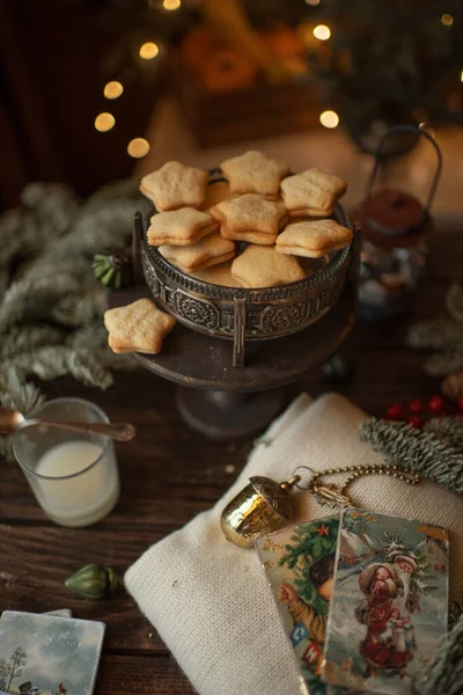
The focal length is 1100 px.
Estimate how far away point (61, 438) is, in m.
1.031
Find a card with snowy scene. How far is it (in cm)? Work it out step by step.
Pixel: (387, 602)
Endpoints: (373, 690), (398, 519)
Size in pixels = √((398 − 373)² + (690 − 519)²) = 173 px
Physical size ≈ 14.0 cm
Depth = focal length × physical size ÷ size in pixels = 1100 × 14.0 ÷ 173 = 89.0 cm
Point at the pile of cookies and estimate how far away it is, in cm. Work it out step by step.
Pixel: (232, 232)
Endpoints: (104, 315), (336, 176)
Size in pixels = √((336 − 104)² + (315 − 176)²) = 270 px
Physical size ≈ 23.6 cm
Depth = focal length × physical size ÷ size in pixels = 1100 × 23.6 ÷ 270 = 96.1 cm
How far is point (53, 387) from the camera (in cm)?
113.2
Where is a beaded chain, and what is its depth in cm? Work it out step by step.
Pixel: (354, 473)
Endpoints: (298, 487), (416, 473)
Size in pixels = √((416 − 298)² + (487 − 473)²) = 119 px
Physical size ≈ 10.4 cm
Depth = focal length × physical size ÷ size in pixels = 1100 × 10.4 ÷ 119 = 96.1 cm
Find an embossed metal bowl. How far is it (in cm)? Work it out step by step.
Pixel: (242, 301)
Endpoints: (149, 290), (335, 299)
Size in pixels = √((335 − 149)² + (299 − 290)²) = 186 px
Physical size ≈ 15.9 cm
Depth = focal length × physical size ÷ size in pixels = 1100 × 15.9 ÷ 186 = 94.0 cm
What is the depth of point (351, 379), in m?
1.132
